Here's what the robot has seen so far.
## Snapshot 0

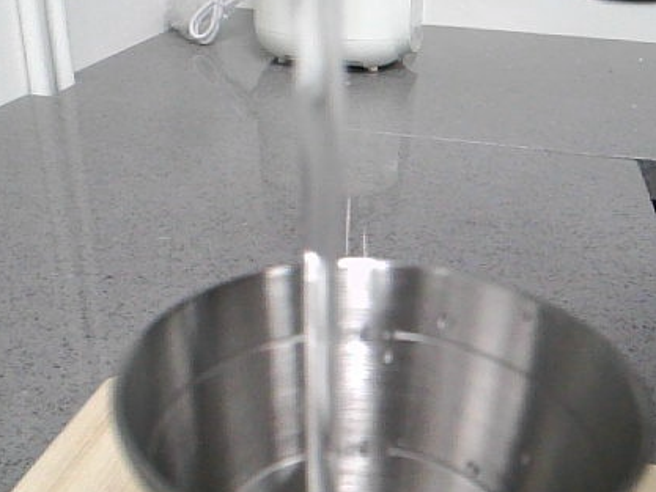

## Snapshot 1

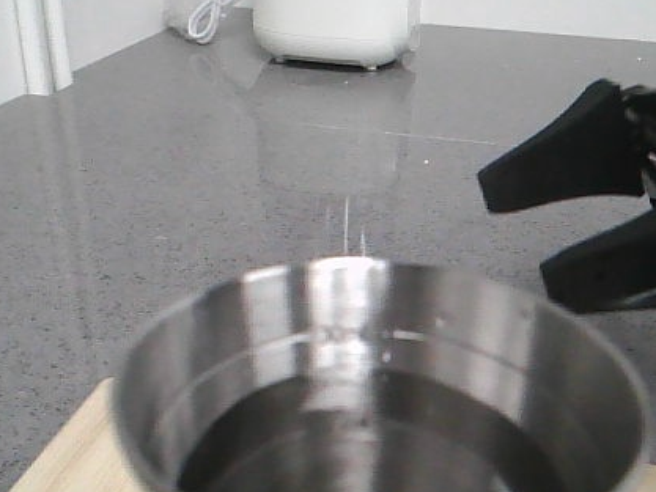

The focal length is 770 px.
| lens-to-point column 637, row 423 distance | 9.3 centimetres |
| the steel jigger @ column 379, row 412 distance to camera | 12.9 centimetres |
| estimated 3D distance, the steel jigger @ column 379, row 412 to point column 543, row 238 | 46.8 centimetres |
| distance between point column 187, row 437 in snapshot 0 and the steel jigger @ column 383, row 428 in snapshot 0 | 4.0 centimetres |
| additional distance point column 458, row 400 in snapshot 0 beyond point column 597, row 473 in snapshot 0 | 3.1 centimetres |
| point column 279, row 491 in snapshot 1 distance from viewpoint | 12.3 centimetres |
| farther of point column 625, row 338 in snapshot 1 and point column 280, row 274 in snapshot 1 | point column 625, row 338 in snapshot 1 |
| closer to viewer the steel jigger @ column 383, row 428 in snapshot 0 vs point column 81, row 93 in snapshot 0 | the steel jigger @ column 383, row 428 in snapshot 0 |
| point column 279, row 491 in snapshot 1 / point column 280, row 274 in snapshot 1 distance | 3.4 centimetres |
